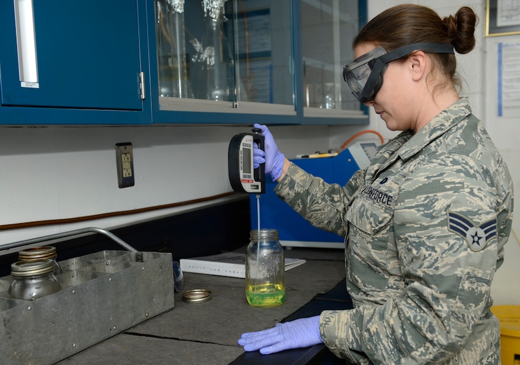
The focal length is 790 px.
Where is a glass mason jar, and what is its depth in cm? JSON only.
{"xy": [265, 269], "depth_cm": 185.8}
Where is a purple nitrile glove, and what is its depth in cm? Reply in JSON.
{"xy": [283, 336], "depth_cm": 161.2}
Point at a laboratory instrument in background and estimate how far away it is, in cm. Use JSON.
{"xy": [324, 170], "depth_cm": 237.9}
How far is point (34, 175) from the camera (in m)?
1.869
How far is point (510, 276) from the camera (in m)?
2.725
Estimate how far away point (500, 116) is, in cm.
293.3
